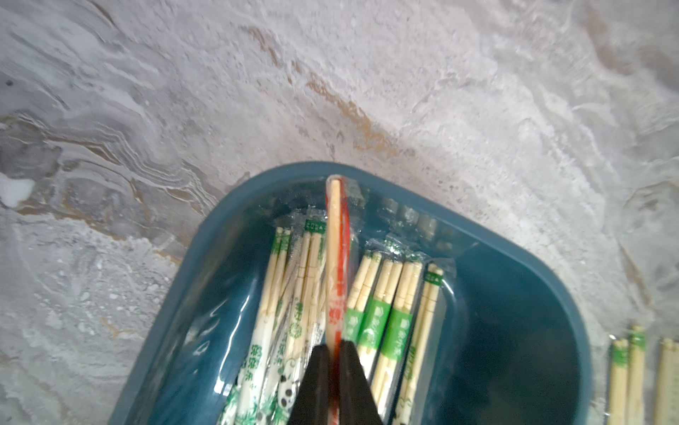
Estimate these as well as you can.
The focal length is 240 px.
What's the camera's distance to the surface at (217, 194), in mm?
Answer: 145 mm
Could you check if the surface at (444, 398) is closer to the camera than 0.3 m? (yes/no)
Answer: Yes
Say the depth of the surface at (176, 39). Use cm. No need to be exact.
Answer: 15 cm
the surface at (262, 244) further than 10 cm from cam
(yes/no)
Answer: Yes
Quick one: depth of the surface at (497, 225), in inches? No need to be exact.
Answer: 6 in
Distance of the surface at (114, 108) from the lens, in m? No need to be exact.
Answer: 0.14 m
